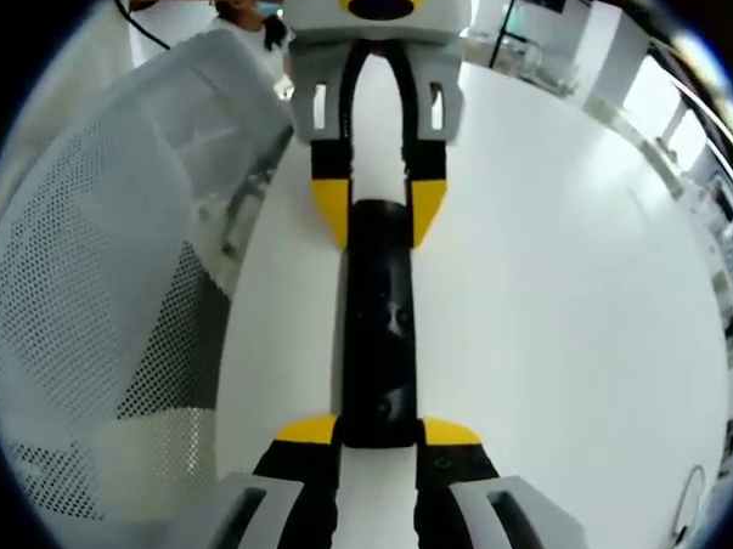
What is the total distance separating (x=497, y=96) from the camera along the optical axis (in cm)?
34.8

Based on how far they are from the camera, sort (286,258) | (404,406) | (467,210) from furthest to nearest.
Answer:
(467,210) > (286,258) > (404,406)

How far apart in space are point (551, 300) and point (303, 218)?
19.6cm

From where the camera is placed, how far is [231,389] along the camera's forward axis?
12.5 centimetres

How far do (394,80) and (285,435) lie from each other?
1.514ft

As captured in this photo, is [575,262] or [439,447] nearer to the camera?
[439,447]

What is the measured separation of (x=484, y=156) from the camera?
23.4cm

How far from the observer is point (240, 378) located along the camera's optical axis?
0.128 meters

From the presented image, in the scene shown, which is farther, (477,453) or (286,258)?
(286,258)

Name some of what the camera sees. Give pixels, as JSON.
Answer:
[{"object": "cable", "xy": [681, 533]}]

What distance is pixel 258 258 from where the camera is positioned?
165mm

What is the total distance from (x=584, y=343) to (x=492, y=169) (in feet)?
0.603

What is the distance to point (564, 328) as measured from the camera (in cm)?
14.7

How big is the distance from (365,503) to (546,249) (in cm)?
22.7

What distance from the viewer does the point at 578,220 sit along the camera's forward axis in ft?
0.662

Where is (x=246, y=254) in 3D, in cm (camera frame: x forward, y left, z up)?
(16.7, 8.4, 1.5)

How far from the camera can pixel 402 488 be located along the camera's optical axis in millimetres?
102

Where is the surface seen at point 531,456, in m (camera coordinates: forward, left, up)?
(0.106, -0.104, -0.113)
